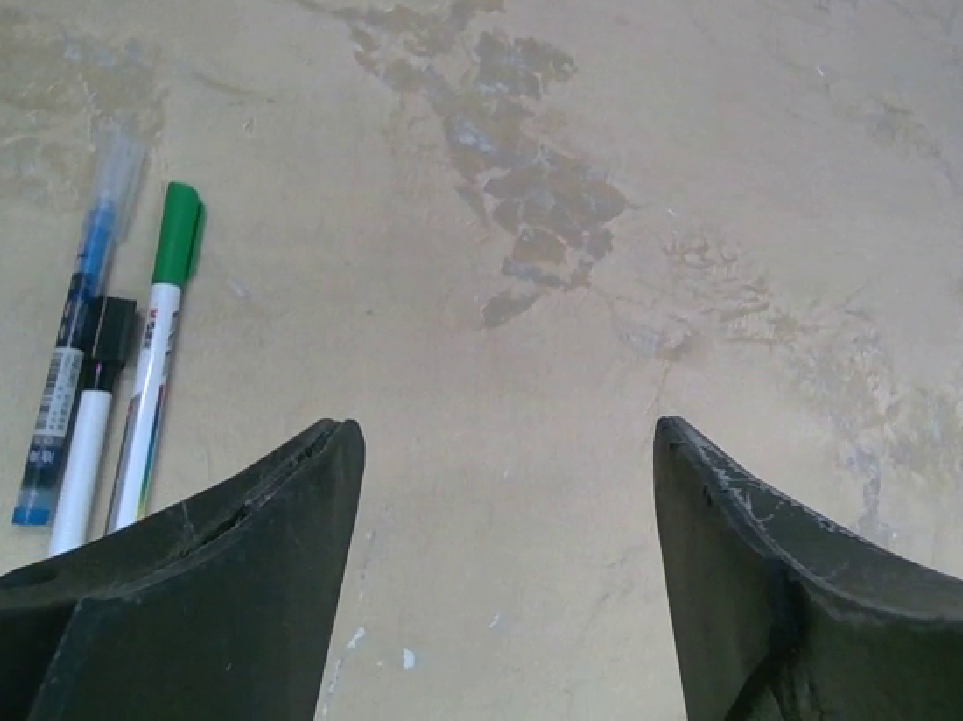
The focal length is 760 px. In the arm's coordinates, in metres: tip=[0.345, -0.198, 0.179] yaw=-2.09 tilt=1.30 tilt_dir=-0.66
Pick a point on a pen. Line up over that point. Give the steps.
Pen: pixel (118, 170)
Spot straight below the gripper: (318, 531)
Offset right in the picture ≈ -0.093 m
Offset up in the picture ≈ 0.122 m
Picture right, in the arm's axes = (cos(yaw), sin(yaw)) = (cos(-2.09), sin(-2.09)) = (-0.496, -0.868)
Picture up, in the arm's axes = (-sin(yaw), cos(yaw)) = (0.868, -0.496)
Move = offset right × picture right + offset up × picture up = -0.093 × (-0.496, -0.868) + 0.122 × (0.868, -0.496) = (0.152, 0.020) m
Target = tip + move = (0.345, -0.198) + (0.152, 0.020) = (0.497, -0.178) m
Length of the move = √(0.152² + 0.020²) = 0.153 m
Lined up to begin with (within 0.02 m)? 0.153 ≥ 0.02, so no
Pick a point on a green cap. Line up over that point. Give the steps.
Green cap: pixel (181, 235)
Spot straight below the gripper: (318, 531)
Offset right in the picture ≈ -0.067 m
Offset up in the picture ≈ 0.102 m
Picture right, in the arm's axes = (cos(yaw), sin(yaw)) = (cos(-2.09), sin(-2.09)) = (-0.496, -0.868)
Picture up, in the arm's axes = (-sin(yaw), cos(yaw)) = (0.868, -0.496)
Move = offset right × picture right + offset up × picture up = -0.067 × (-0.496, -0.868) + 0.102 × (0.868, -0.496) = (0.122, 0.008) m
Target = tip + move = (0.345, -0.198) + (0.122, 0.008) = (0.467, -0.190) m
Length of the move = √(0.122² + 0.008²) = 0.122 m
Lined up to begin with (within 0.02 m)? 0.122 ≥ 0.02, so no
